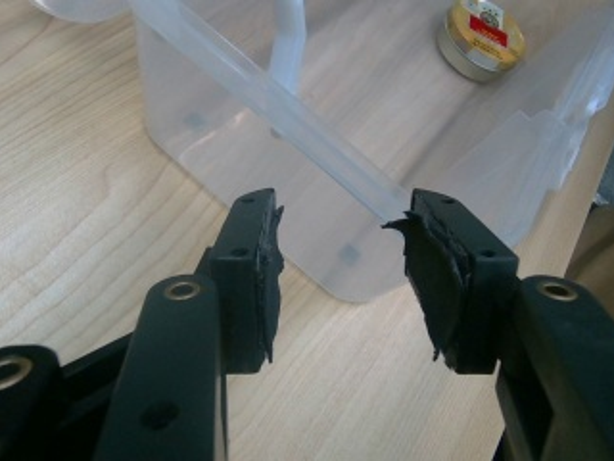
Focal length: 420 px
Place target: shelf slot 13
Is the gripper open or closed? Open
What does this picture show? A black robot gripper is held over a light wooden surface in front of a clear plastic container, with a small round gold tin near the top right.
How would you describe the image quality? Slightly soft and low-resolution
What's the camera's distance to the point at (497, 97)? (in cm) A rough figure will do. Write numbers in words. thirty-three centimetres
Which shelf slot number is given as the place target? 13
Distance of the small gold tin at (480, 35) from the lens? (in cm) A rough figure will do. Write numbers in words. thirty-two centimetres
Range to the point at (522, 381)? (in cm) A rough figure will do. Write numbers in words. seven centimetres
